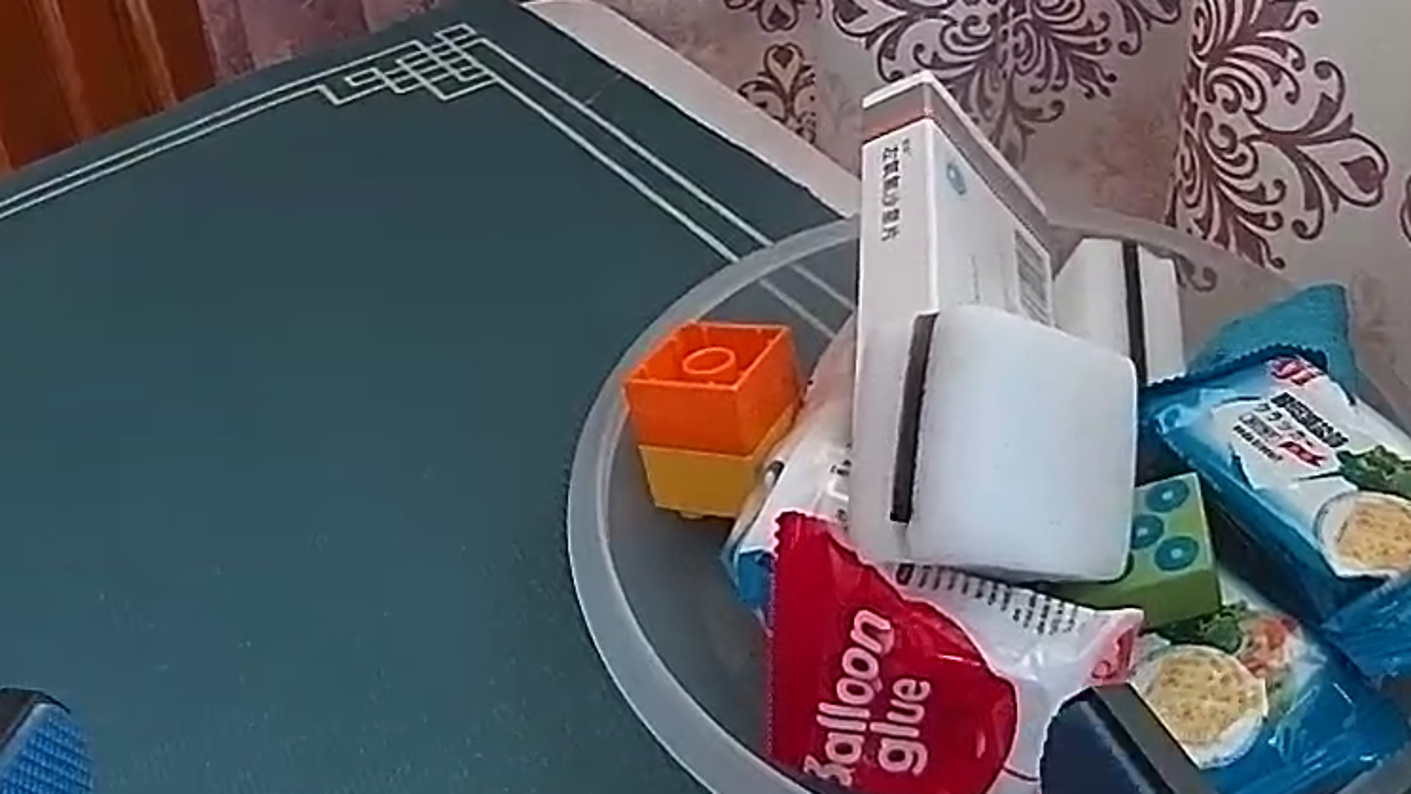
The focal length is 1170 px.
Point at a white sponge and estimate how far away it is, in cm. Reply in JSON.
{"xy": [1000, 450], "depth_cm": 19.1}
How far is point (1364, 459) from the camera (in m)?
0.203
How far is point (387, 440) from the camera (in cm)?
34.7
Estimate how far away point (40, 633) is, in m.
0.301
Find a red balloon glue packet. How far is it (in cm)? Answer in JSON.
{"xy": [896, 696], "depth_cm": 20.4}
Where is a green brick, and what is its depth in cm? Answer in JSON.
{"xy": [1169, 552], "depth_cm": 21.2}
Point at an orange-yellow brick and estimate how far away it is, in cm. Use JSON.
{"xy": [718, 419], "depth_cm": 27.2}
